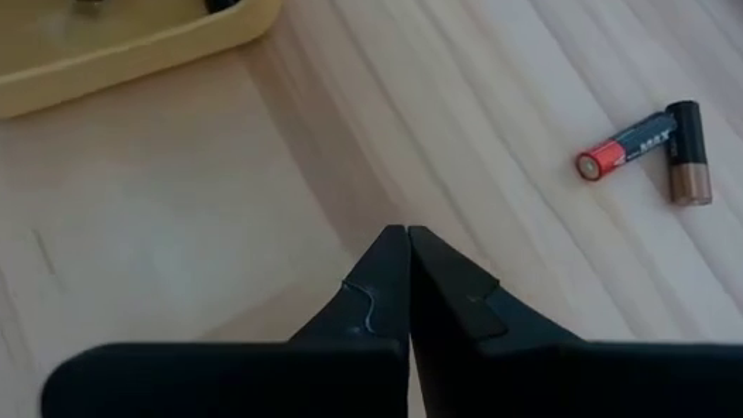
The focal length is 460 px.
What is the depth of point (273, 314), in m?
0.170
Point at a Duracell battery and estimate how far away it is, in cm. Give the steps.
Pixel: (688, 165)
Edge pixels: (684, 102), (692, 203)
Size in pixels = √((692 − 684)² + (203 − 102)²) = 101 px
Actual size ≈ 4.8 cm
Depth = focal length × actual size ÷ size in pixels = 460 × 4.8 ÷ 101 = 21.9 cm
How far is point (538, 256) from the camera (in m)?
0.192
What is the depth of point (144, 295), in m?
0.166
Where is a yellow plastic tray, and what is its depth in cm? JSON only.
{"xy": [10, 51], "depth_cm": 18.4}
